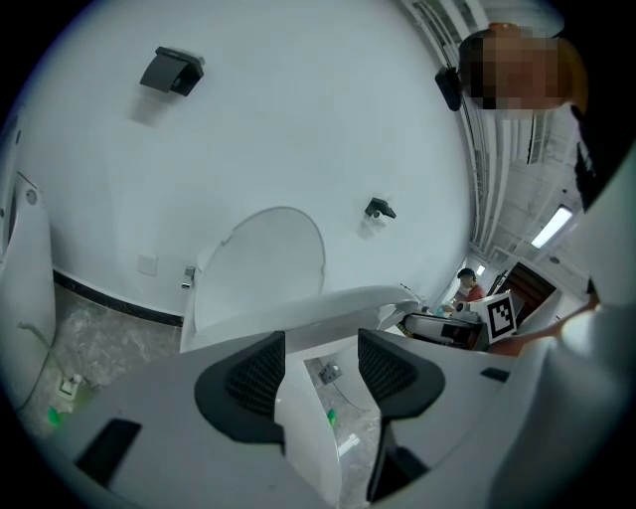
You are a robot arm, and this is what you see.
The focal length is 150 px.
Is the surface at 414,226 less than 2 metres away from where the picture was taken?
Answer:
Yes.
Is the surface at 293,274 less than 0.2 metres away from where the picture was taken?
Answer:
No.
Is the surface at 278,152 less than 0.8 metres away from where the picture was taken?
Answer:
Yes.
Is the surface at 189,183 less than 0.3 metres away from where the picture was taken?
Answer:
No.
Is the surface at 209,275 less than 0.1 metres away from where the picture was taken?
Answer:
No.
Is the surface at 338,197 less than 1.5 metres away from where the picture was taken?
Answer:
Yes.
